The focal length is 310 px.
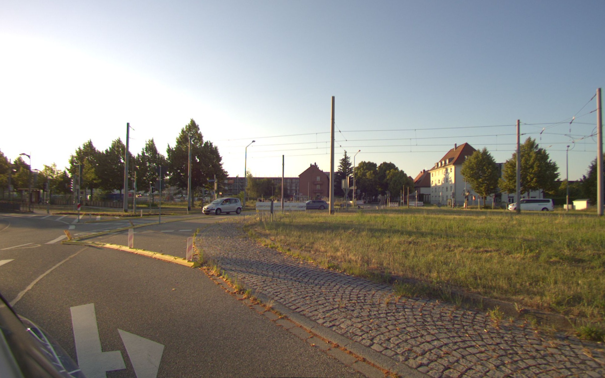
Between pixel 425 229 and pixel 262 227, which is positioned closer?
pixel 425 229

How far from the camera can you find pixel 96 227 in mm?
16887

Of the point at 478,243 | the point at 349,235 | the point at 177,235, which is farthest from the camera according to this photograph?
the point at 177,235

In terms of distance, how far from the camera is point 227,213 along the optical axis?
2856 centimetres

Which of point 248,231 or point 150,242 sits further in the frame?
point 248,231

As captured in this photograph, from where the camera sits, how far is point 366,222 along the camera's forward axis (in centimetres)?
1324

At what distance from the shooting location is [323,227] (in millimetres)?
11597

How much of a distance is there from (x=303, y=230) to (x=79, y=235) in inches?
370

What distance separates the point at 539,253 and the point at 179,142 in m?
55.9

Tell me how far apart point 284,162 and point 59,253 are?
1436 cm

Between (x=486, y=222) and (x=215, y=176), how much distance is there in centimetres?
4789

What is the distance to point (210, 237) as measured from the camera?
1043 cm

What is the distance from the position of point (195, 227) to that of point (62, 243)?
5.71 m

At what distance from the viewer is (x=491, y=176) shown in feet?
205

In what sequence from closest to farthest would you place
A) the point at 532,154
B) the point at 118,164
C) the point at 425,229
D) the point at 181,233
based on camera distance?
the point at 425,229
the point at 181,233
the point at 532,154
the point at 118,164

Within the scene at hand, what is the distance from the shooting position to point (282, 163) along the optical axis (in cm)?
2126

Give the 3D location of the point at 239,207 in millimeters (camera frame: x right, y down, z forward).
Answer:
(-5459, 1830, 29702)

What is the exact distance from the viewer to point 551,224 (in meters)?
11.3

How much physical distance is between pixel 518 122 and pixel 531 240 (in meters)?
27.7

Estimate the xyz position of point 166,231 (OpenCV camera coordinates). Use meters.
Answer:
(-5.74, 1.85, 13.79)

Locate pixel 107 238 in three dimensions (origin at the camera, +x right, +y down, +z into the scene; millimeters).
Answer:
(-7098, 1825, 11713)

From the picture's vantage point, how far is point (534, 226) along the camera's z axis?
10.8m

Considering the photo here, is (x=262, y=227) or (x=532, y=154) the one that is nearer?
(x=262, y=227)
